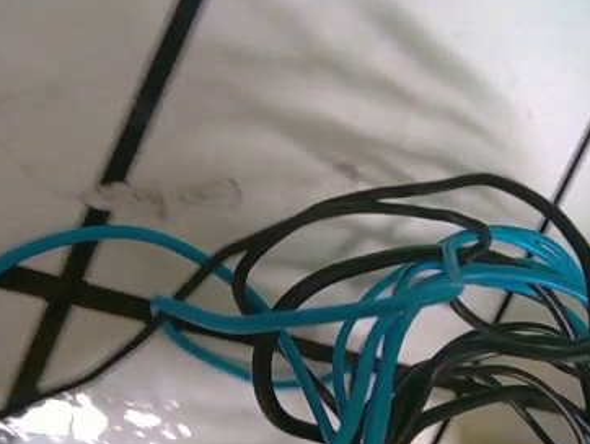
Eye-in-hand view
Q: What depth does the camera see the knot at 455,263 at (meters)? Number only.
A: 0.110
Q: What depth does the camera see pixel 103,423 at (meters)? Number only.
A: 0.105
Q: What depth does the camera see pixel 556,128 at (meters)? Number only.
A: 0.142
Q: What depth does the camera see pixel 8,229 at (meters)? Number only.
A: 0.089
Q: What depth does the camera see pixel 325,355 at (meters)? Number only.
A: 0.127
Q: What depth does the camera see pixel 558,12 at (meters)? Number only.
A: 0.131
